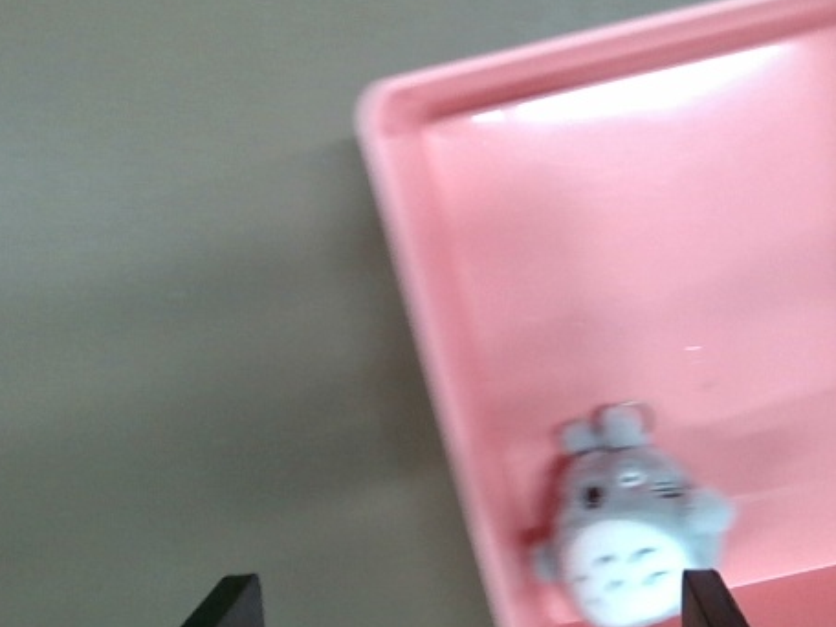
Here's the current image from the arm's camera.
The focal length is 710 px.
Operator: By how much should the gripper move forward to bring its tips level with the pink bin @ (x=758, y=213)?
Robot: 8.1 inches.
Operator: By how much should the gripper move forward to bring its tips level with the small grey plush toy?
Robot: 6.3 inches.
Operator: How big is the sideways gap from the hand to the small grey plush toy, and which way?
Robot: 2.6 inches right.
